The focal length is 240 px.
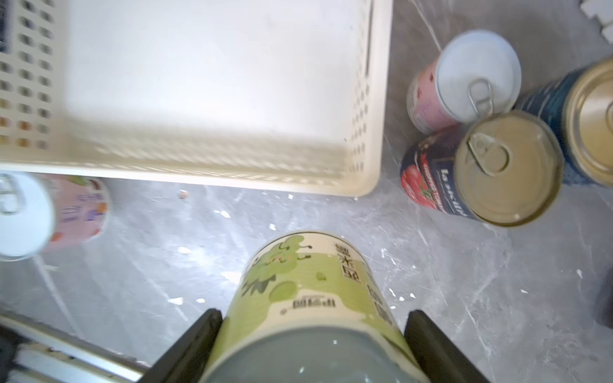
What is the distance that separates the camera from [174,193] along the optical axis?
25.9 centimetres

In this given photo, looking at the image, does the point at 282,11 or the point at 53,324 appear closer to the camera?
the point at 282,11

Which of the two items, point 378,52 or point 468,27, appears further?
point 468,27

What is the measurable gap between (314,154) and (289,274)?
0.606ft

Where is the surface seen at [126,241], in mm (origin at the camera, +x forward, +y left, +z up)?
(262, 196, -51)

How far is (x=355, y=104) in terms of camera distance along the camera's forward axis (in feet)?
0.772

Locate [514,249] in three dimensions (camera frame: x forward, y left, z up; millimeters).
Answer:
(262, -230, -60)

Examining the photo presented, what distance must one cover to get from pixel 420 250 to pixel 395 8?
244mm

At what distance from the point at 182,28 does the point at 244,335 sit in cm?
29.0

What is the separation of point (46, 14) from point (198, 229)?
0.816 feet

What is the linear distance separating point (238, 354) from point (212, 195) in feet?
0.709

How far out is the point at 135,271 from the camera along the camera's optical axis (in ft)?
0.866

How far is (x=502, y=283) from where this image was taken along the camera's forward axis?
0.264 metres

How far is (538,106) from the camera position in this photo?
0.168 m

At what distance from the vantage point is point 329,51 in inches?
9.76

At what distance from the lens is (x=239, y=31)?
0.247 meters

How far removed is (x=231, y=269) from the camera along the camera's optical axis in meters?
0.264

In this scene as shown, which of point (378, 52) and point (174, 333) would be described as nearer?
point (378, 52)

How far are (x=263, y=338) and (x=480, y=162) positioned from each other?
0.168 meters

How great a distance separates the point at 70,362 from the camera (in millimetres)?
264

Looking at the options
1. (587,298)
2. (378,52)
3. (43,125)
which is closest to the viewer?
(378,52)

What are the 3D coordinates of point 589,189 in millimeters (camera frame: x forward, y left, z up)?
(258, -312, 3)

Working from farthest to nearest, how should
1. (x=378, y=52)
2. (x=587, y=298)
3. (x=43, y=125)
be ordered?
(x=587, y=298) > (x=43, y=125) > (x=378, y=52)
